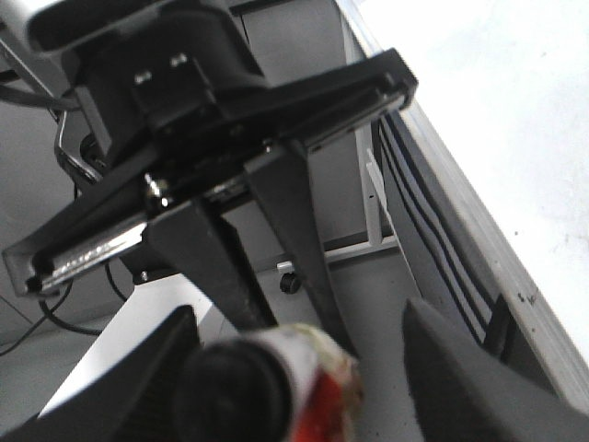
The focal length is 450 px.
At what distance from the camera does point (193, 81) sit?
0.462 ft

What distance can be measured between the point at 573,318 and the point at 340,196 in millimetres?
1027

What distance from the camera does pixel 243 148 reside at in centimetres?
15.7

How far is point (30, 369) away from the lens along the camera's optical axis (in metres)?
1.44

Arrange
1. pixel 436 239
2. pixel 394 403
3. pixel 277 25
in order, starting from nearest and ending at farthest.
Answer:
pixel 436 239 < pixel 277 25 < pixel 394 403

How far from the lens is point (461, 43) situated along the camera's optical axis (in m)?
0.39

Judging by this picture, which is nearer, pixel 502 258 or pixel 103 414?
pixel 103 414

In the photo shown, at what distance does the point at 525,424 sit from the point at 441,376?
24 mm

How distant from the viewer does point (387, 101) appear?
0.17 meters

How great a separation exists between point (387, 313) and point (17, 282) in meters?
1.15

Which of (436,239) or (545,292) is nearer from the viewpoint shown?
(545,292)

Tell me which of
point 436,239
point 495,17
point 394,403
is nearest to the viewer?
point 495,17

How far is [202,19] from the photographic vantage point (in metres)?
0.16

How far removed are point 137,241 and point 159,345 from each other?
0.261 ft

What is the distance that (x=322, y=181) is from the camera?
123.5cm

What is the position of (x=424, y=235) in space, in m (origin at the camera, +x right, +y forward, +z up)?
(0.177, 0.631, -0.033)

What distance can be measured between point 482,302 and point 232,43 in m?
0.39

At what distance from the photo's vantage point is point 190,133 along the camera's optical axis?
148mm

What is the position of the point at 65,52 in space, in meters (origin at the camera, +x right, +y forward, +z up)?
(-0.079, 0.155, 0.054)

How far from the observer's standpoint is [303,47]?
927 mm

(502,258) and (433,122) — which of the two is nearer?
(502,258)

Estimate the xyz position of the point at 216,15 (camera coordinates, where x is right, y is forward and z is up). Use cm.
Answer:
(-3.0, 16.5, 7.2)

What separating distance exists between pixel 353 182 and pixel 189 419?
116.9 centimetres
